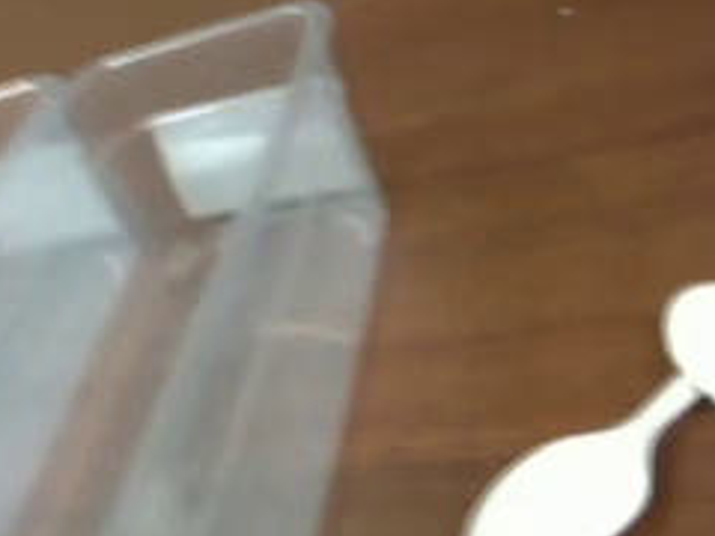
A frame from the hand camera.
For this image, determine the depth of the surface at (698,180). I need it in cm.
37 cm
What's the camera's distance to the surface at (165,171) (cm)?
45 cm
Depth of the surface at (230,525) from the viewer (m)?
0.33 m
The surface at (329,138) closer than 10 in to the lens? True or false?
false
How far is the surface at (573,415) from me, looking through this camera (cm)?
31 cm
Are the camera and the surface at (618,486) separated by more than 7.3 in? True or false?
true
